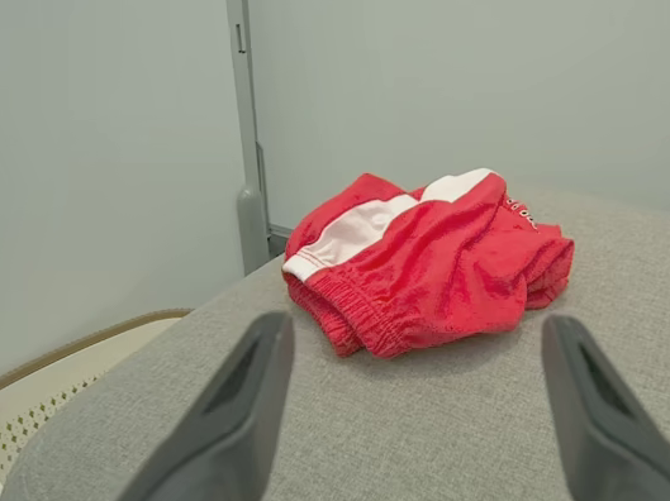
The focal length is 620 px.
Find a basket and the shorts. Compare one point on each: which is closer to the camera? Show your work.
Basket: pixel (51, 386), depth: about 73.4 cm
Shorts: pixel (423, 259), depth: about 36.1 cm
Comparison: 36.1 < 73.4
Closer: shorts
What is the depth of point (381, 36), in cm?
93.9
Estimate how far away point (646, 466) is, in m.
0.079
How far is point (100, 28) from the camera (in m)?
0.658
